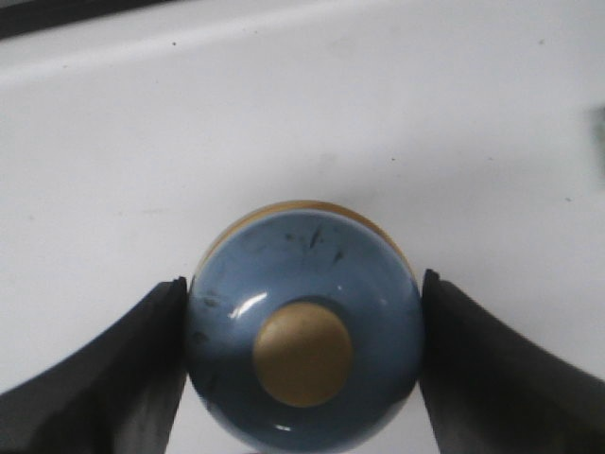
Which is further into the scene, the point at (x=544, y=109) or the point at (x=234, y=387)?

the point at (x=544, y=109)

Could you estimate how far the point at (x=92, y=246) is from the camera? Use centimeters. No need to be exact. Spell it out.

twenty-one centimetres

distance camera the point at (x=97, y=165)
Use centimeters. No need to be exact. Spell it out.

twenty-one centimetres

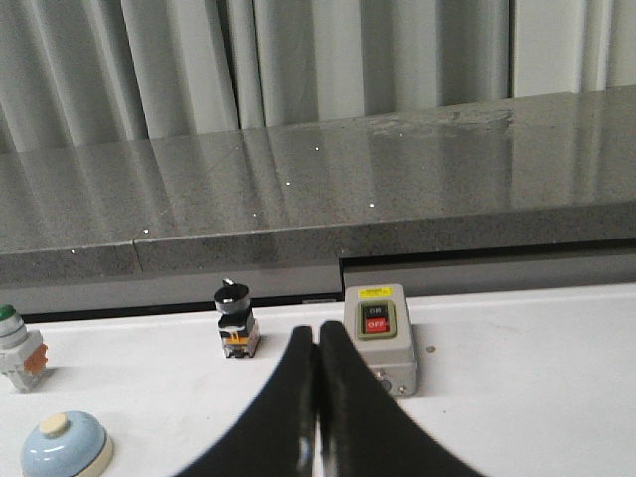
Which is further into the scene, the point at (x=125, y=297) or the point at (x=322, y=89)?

the point at (x=322, y=89)

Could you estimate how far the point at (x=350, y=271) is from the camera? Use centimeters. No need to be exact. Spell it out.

fifty-five centimetres

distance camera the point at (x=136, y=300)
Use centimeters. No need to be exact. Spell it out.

fifty-eight centimetres

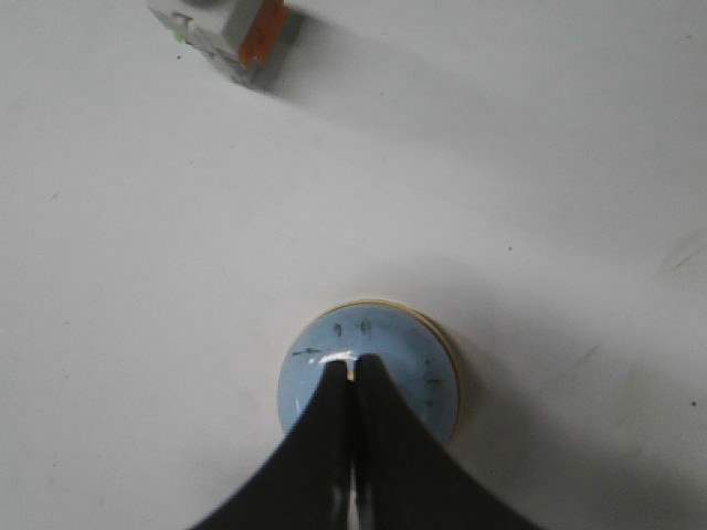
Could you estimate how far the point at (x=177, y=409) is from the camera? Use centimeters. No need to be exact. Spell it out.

twenty-one centimetres

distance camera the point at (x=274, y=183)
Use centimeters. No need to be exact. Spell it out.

twenty-one centimetres

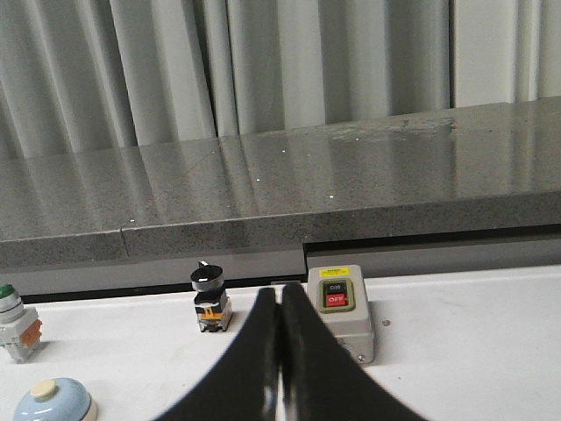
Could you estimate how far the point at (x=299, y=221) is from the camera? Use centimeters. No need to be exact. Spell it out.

fifty-one centimetres

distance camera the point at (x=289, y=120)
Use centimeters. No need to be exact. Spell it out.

one hundred fifteen centimetres

